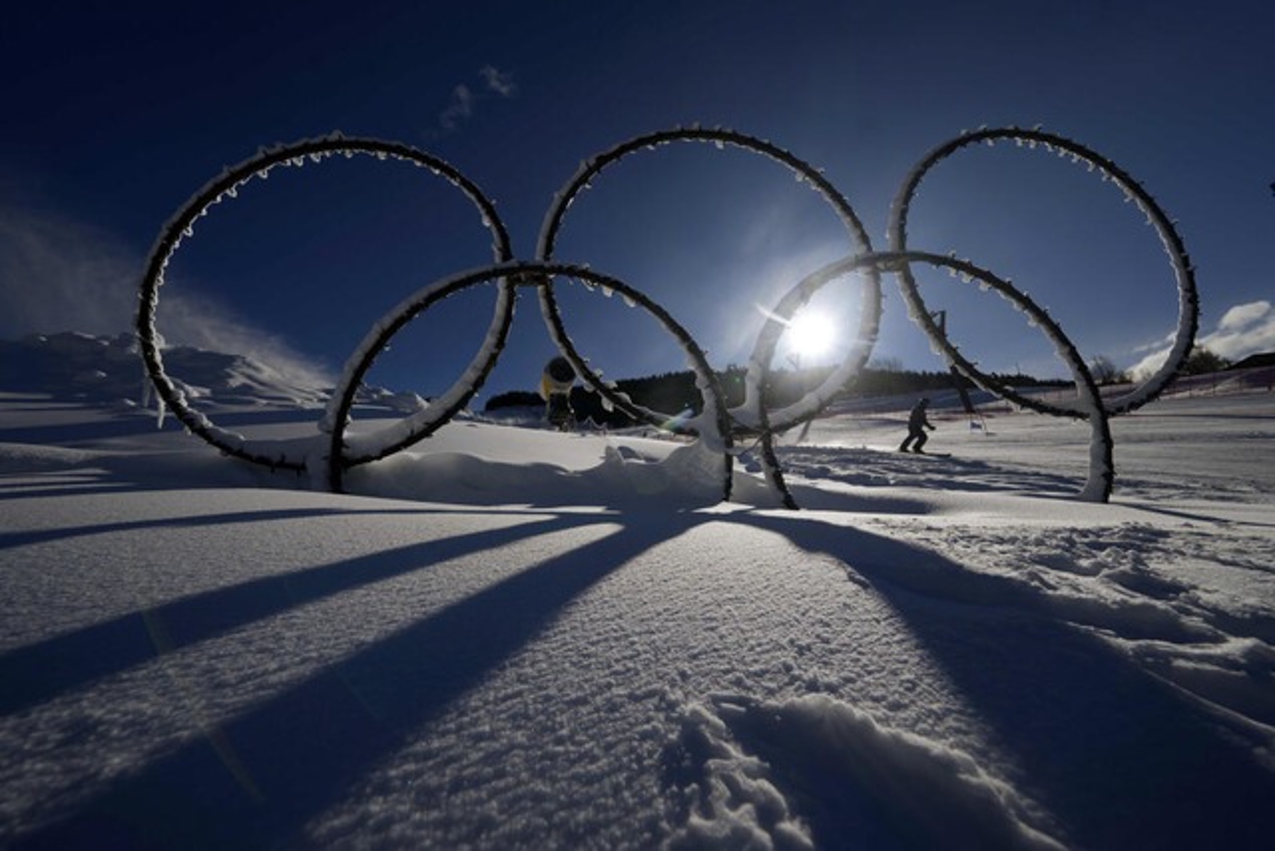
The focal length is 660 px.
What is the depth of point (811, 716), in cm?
114.2
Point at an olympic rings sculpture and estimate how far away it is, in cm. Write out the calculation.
Location: (712, 391)
Endpoints: (138, 319), (1198, 303)
Size in pixels = √((1198 − 138)² + (319 − 303)²) = 1060 px
Real size ≈ 600.4 cm
Distance = focal length × real size / size in pixels = 660 × 600.4 / 1060 = 373.8 cm
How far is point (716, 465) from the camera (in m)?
3.484
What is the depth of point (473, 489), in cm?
327.0
